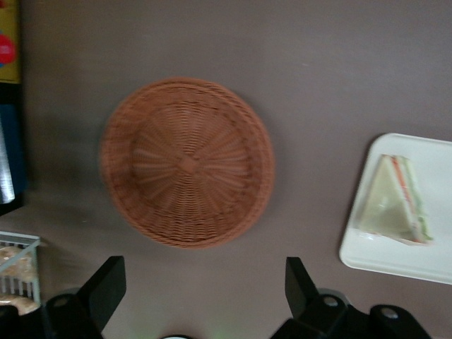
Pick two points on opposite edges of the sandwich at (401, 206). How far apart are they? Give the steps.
Physical size ≈ 12.7 cm
Edges: (393, 238), (412, 169)
Apparent size = sqrt((412 - 393)^2 + (238 - 169)^2) = 72 px
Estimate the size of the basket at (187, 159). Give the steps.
Physical size ≈ 29.1 cm
Edges: (160, 81), (215, 244)
Apparent size = sqrt((215 - 160)^2 + (244 - 81)^2) = 172 px
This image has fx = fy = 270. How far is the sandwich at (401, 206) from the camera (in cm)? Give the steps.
Depth = focal length * physical size / apparent size = 270 * 12.7 / 72 = 47.6 cm
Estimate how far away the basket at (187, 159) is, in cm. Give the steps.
Depth = focal length * physical size / apparent size = 270 * 29.1 / 172 = 45.7 cm
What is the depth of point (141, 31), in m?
0.454
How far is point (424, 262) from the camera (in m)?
0.525
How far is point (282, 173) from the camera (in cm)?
50.2
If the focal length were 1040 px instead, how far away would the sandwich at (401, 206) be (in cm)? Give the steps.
Depth = focal length * physical size / apparent size = 1040 * 12.7 / 72 = 183.4 cm
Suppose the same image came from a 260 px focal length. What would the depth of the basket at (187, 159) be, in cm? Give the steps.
Depth = focal length * physical size / apparent size = 260 * 29.1 / 172 = 44.0 cm
